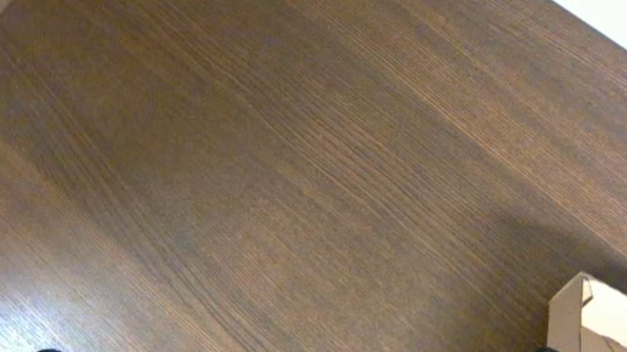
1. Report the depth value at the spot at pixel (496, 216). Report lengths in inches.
15.8 inches
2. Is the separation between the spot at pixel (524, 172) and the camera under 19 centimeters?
No
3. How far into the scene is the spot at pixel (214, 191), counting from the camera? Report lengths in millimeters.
425 millimeters
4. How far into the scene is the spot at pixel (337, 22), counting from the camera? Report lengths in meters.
0.450 meters
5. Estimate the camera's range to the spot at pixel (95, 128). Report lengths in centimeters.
44.6 centimeters
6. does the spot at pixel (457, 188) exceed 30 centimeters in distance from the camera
Yes
